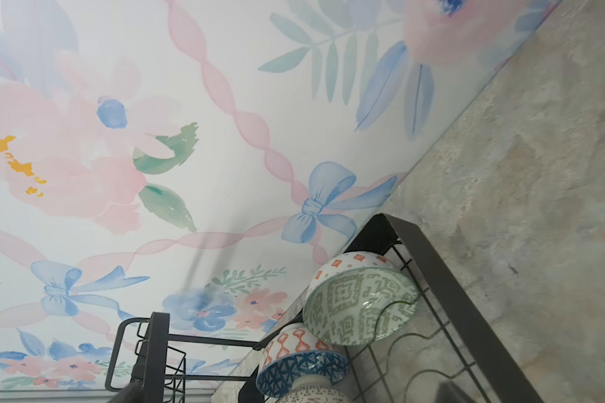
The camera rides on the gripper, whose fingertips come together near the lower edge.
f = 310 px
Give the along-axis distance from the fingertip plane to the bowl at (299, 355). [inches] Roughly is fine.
7 in
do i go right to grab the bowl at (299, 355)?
Yep
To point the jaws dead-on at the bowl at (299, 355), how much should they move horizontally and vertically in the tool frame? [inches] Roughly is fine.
1 in right, 8 in down
